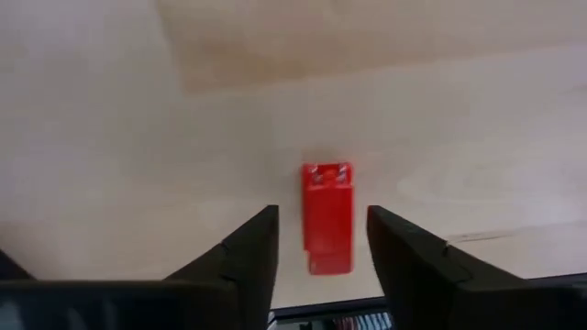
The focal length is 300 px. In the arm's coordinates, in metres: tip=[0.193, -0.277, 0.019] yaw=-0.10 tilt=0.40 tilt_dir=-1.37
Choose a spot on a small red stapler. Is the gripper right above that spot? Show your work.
Small red stapler: at (327, 218)
Spot straight below the gripper: (319, 204)
Offset right in the image ≈ 0.004 m
Offset up in the image ≈ -0.007 m
Image right, in the arm's axes = (cos(yaw), sin(yaw)) = (cos(-0.10), sin(-0.10)) = (0.995, -0.100)
Image up, in the arm's axes = (-sin(yaw), cos(yaw)) = (0.100, 0.995)
Move = offset right · image right + offset up · image up = 0.004 · (0.995, -0.100) + (-0.007) · (0.100, 0.995) = (0.003, -0.007) m
New position = tip + move = (0.193, -0.277) + (0.003, -0.007) = (0.196, -0.284) m
Length of the move = √(0.003² + (-0.007)²) = 0.008 m
Lined up (within 0.02 m)? 0.008 < 0.02, so yes
